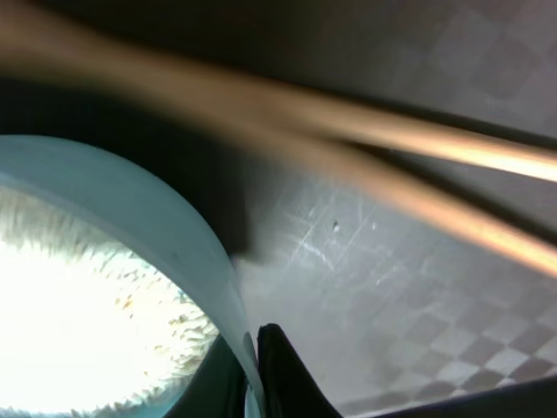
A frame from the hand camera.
distance from camera to the surface at (202, 135)?
9.5 cm
How far does the surface at (161, 188) sit from the surface at (202, 135)?
1.7 cm
Checking: how far is the surface at (161, 188) from my camera right now?
9.5 cm
At what distance from the camera does the surface at (231, 381) appear?
6.6 cm
Kindly provide the distance between the surface at (193, 362) and the surface at (345, 317).
5.2 cm
Okay, the surface at (345, 317) versus the surface at (335, 83): which one's closer to the camera?
the surface at (335, 83)
How far is the surface at (231, 381) away from the surface at (335, 83)?
7.0 cm
How far from the camera would you say the surface at (351, 217) is?
11.0 cm
